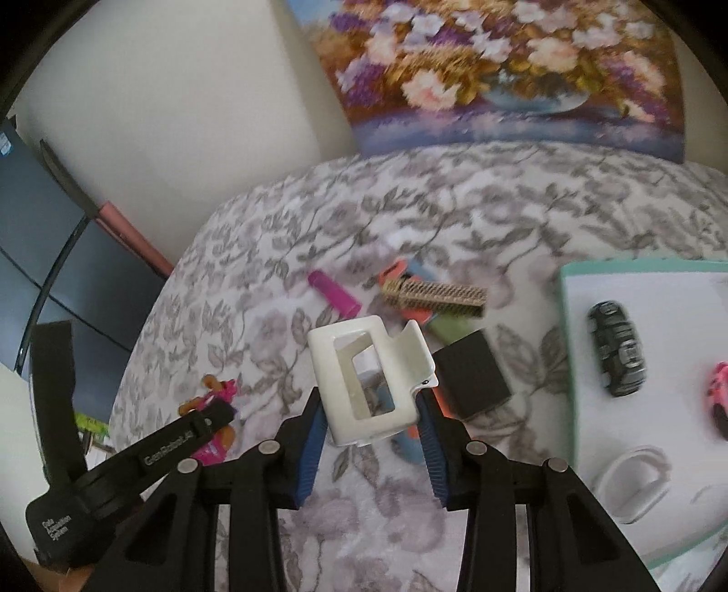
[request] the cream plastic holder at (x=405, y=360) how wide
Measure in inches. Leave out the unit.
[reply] 1.8
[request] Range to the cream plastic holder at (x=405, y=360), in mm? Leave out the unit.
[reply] 115
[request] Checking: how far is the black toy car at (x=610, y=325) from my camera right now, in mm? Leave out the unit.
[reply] 141
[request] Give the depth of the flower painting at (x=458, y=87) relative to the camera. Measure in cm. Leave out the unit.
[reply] 28.5
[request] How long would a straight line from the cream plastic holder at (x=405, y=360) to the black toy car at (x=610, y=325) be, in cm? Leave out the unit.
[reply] 15.6
